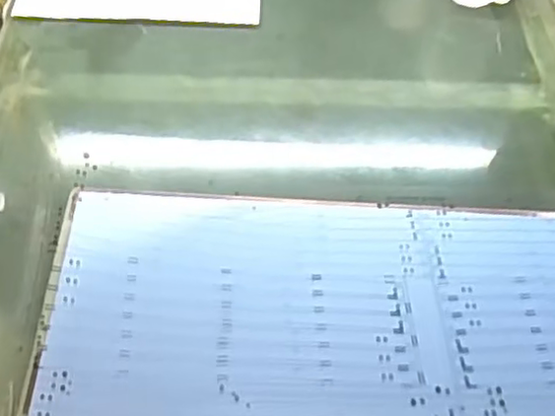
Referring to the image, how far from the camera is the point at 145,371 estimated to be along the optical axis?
0.354 m

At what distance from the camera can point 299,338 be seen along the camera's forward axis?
0.377m

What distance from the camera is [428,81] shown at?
521 millimetres

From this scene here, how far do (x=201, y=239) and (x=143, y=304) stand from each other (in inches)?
2.19

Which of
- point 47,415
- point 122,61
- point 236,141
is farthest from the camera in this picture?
point 122,61

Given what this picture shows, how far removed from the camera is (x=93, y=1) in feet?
1.790

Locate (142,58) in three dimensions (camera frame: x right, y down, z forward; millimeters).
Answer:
(-110, -121, 513)

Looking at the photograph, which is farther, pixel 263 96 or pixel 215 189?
pixel 263 96

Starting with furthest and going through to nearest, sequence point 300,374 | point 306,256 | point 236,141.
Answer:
point 236,141, point 306,256, point 300,374

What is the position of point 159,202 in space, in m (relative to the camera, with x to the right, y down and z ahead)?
(-0.076, -0.004, 0.410)

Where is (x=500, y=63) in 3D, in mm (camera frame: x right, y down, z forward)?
(177, -117, 538)

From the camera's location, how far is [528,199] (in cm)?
46.3

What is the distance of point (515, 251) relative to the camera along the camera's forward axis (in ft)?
1.399

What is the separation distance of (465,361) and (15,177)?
0.311 m

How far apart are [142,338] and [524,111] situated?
33.0cm

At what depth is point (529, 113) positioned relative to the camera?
1.653 ft

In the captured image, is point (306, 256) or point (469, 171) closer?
point (306, 256)

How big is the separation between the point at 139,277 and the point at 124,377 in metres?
0.057

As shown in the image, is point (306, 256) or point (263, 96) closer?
point (306, 256)

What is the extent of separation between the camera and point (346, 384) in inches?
14.39

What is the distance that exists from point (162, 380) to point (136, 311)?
4.1 cm

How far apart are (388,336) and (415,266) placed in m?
0.052

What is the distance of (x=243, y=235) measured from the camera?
0.408m
